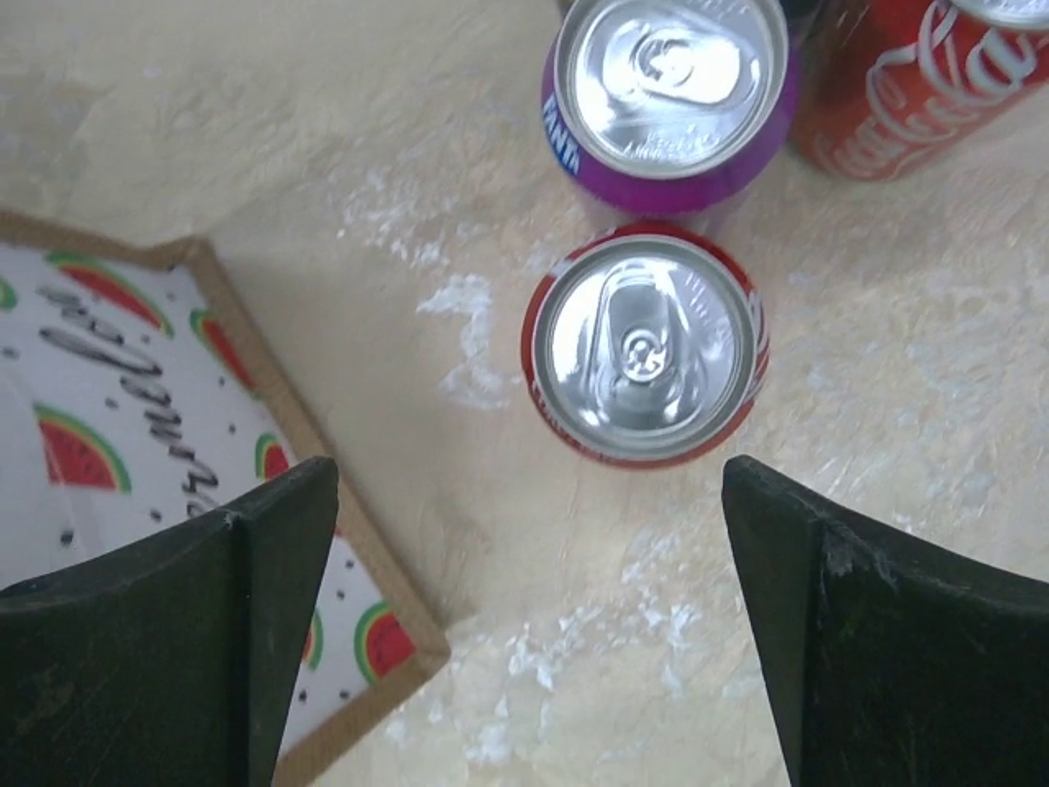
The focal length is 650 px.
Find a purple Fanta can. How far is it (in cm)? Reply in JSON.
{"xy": [667, 94], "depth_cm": 15.1}
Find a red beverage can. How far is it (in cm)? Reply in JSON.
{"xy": [912, 74], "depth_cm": 16.1}
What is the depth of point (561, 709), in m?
0.287
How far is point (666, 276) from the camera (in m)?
0.156
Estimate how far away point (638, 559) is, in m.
0.276
